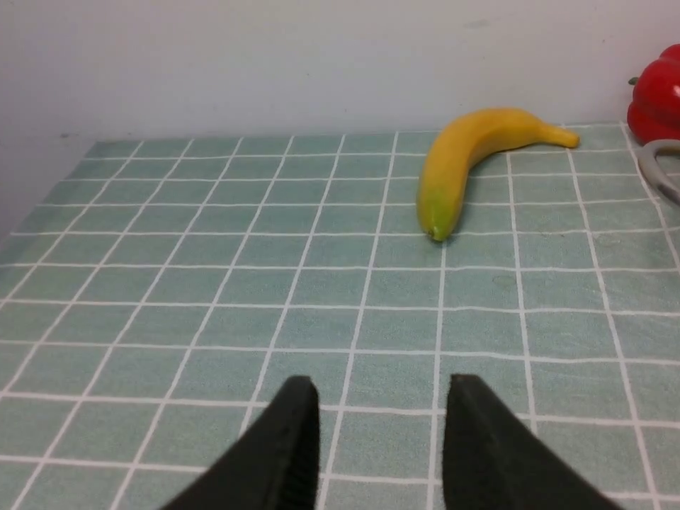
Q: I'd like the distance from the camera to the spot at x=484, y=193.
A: In camera coordinates, the spot at x=484, y=193 has a depth of 468 millimeters.
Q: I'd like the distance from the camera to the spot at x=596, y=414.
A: In camera coordinates, the spot at x=596, y=414 has a depth of 301 millimeters.
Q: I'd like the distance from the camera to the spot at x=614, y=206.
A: In camera coordinates, the spot at x=614, y=206 has a depth of 435 millimeters.
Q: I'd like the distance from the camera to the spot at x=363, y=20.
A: In camera coordinates, the spot at x=363, y=20 has a depth of 521 millimeters.
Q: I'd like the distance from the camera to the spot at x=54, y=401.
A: In camera coordinates, the spot at x=54, y=401 has a depth of 354 millimeters.
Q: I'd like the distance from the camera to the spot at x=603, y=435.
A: In camera coordinates, the spot at x=603, y=435 has a depth of 291 millimeters.
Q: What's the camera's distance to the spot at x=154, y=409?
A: The distance from the camera to the spot at x=154, y=409 comes out to 340 millimeters.
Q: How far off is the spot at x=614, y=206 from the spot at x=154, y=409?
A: Taking depth into account, the spot at x=154, y=409 and the spot at x=614, y=206 are 323 millimeters apart.
